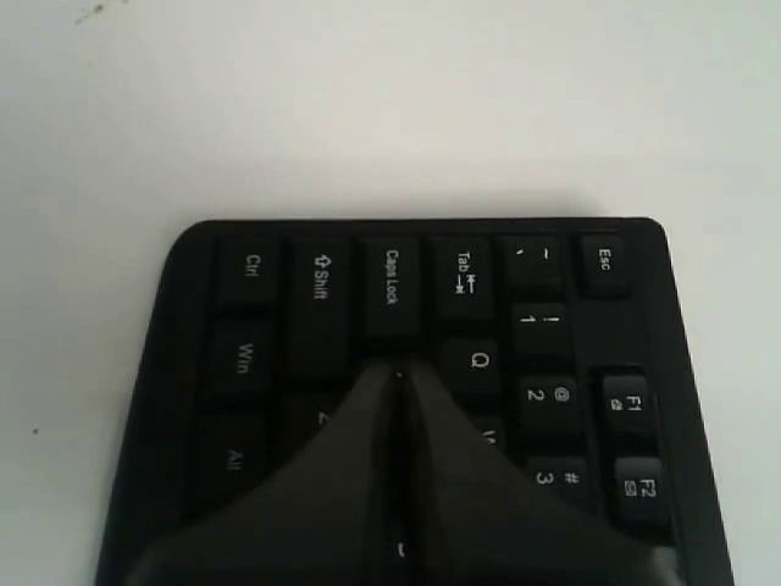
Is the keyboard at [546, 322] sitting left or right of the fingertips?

Right

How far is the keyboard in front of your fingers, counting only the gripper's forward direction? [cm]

3.6 centimetres

